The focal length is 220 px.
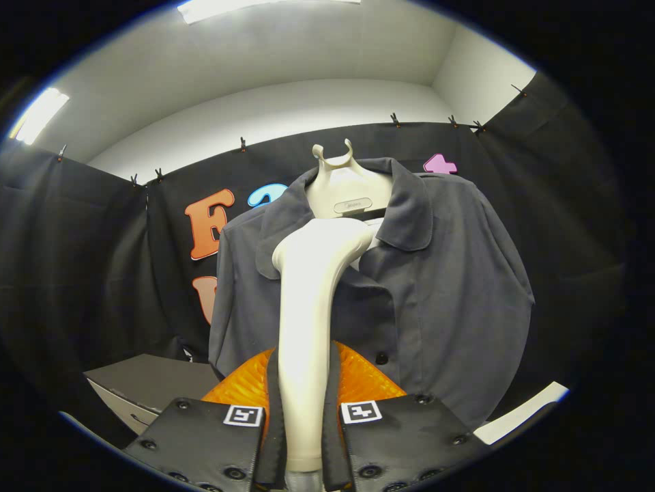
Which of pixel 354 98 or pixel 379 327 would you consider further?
pixel 354 98

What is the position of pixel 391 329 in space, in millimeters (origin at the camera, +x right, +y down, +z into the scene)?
(74, 105, 221)

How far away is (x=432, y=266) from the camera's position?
0.237 metres

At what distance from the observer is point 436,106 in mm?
1608

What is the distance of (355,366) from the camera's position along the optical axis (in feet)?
0.337

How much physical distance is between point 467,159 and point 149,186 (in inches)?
69.31

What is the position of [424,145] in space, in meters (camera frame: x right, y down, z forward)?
(0.492, -0.561, 0.891)

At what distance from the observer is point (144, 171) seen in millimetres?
1336

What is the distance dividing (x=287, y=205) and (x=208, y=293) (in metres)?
0.816

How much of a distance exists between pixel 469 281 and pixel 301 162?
2.852ft

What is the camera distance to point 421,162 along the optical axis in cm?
87.4

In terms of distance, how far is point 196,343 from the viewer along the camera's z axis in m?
0.861

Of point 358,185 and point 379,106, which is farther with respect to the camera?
point 379,106

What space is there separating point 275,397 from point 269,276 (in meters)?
0.186

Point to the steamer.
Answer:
[311, 301]

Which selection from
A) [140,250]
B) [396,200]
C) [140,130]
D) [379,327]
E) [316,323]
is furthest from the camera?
[140,130]

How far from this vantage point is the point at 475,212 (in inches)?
9.52

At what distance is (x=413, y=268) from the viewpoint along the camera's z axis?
9.34 inches
